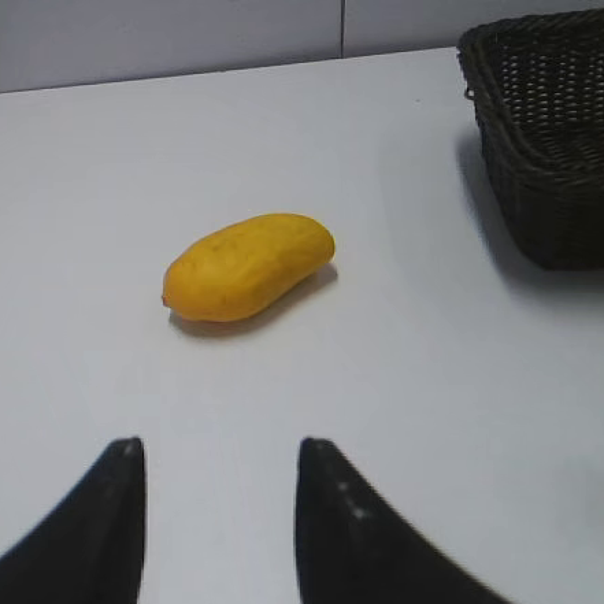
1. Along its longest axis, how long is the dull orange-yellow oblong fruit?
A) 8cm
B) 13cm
B)
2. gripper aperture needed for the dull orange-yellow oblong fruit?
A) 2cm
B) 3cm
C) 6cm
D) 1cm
C)
